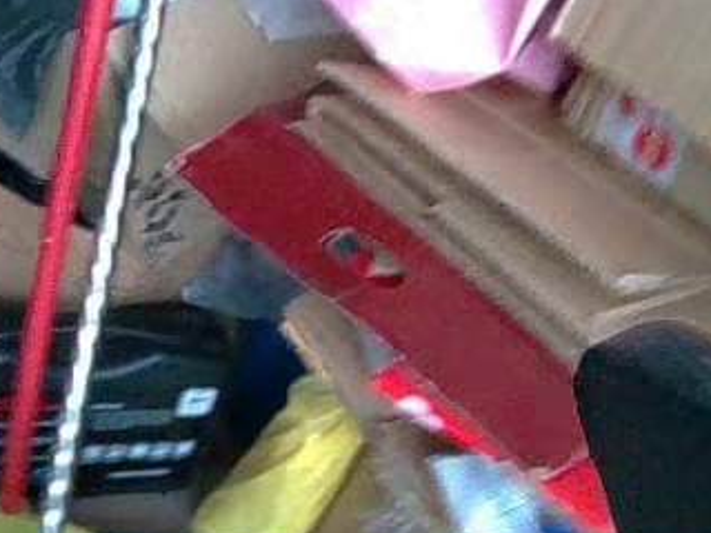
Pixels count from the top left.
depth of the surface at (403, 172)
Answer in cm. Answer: It's roughly 52 cm from the lens.
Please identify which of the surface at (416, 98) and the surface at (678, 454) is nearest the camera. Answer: The surface at (678, 454).
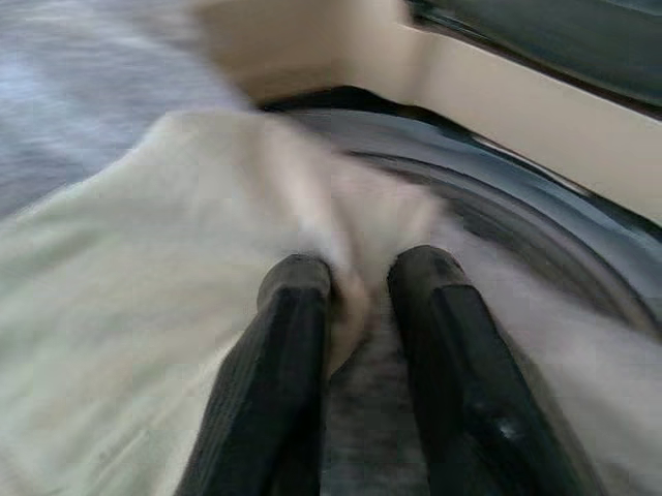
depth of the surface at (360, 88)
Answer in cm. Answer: It's roughly 44 cm from the lens.
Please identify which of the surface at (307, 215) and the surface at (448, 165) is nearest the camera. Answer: The surface at (307, 215).
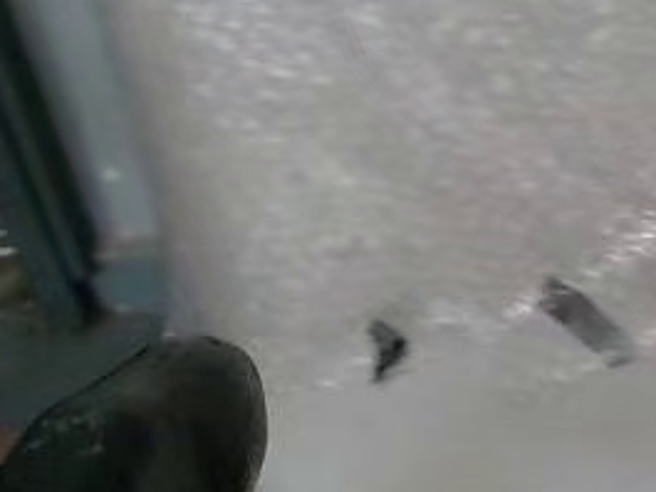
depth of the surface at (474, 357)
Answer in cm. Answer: It's roughly 46 cm from the lens.
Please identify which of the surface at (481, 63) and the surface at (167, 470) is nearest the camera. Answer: The surface at (167, 470).
